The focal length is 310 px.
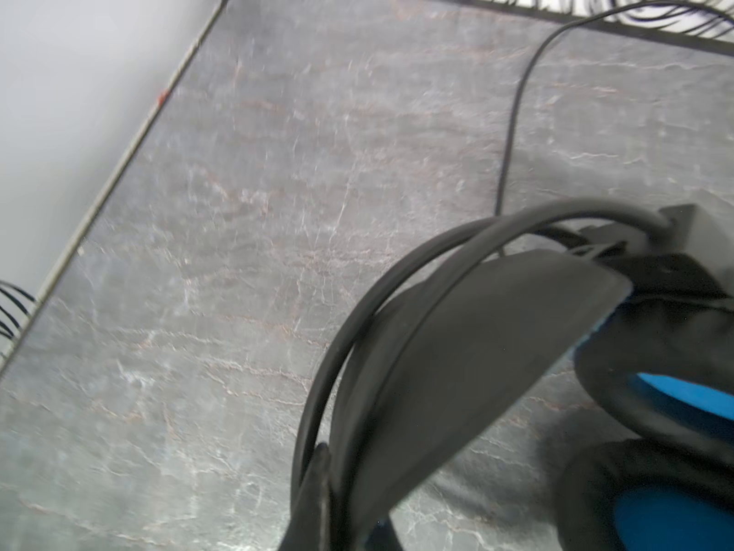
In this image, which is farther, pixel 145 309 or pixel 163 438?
pixel 145 309

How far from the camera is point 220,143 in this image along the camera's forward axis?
268 millimetres

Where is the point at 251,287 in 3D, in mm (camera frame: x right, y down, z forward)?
(-89, 9, 229)

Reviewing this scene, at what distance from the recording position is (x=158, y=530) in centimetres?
18.6

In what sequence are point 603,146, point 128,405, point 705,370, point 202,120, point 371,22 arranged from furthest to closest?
point 371,22 → point 202,120 → point 603,146 → point 128,405 → point 705,370

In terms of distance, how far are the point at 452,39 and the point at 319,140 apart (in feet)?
0.49

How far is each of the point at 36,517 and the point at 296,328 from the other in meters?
0.21

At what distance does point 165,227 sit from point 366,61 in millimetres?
227

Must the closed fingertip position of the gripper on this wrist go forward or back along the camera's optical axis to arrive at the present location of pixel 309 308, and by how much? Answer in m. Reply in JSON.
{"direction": "forward", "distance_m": 0.130}

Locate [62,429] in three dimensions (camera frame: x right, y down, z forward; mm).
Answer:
(-224, 105, 204)

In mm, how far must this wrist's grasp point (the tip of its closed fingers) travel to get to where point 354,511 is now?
33

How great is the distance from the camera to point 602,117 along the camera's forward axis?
0.26 meters

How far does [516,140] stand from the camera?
25.5 cm

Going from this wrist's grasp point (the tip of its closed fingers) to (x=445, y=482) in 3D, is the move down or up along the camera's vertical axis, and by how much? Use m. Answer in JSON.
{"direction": "down", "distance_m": 0.066}

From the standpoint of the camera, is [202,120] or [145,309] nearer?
[145,309]

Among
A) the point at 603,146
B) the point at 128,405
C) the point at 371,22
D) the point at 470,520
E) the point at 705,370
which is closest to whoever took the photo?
the point at 705,370

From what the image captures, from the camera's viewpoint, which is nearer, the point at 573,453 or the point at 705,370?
the point at 705,370

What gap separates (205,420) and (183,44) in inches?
15.29

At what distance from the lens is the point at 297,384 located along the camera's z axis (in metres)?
0.21

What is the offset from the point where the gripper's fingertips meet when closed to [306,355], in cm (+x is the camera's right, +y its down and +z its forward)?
(-3.4, 0.0, 12.1)

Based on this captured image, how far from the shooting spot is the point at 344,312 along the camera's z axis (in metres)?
0.22

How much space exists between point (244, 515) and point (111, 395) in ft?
0.42

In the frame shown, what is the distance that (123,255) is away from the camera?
0.24 metres

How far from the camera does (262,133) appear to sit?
0.27m

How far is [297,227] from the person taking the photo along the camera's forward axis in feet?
0.79

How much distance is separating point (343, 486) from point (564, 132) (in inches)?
11.27

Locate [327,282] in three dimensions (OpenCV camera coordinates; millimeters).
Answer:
(-31, 5, 228)
